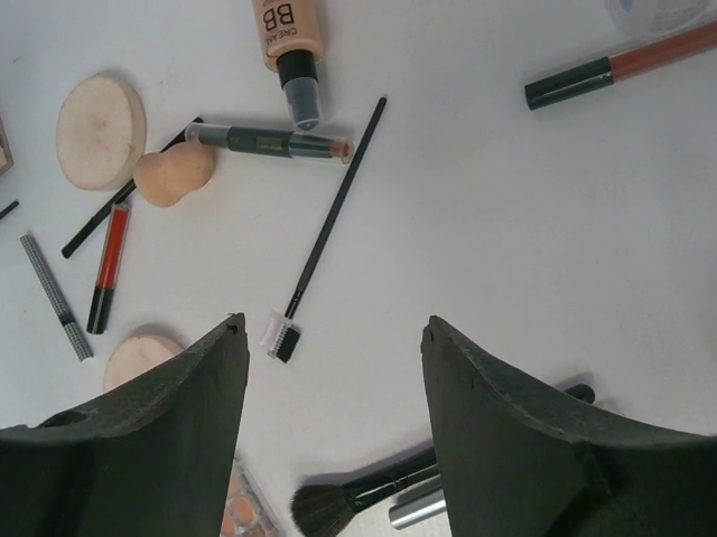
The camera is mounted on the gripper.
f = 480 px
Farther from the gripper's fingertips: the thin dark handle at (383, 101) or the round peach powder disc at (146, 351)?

the round peach powder disc

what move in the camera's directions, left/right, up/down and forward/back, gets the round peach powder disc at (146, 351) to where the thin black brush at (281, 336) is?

right: 0.104 metres; up: 0.017 metres; back: 0.039 metres

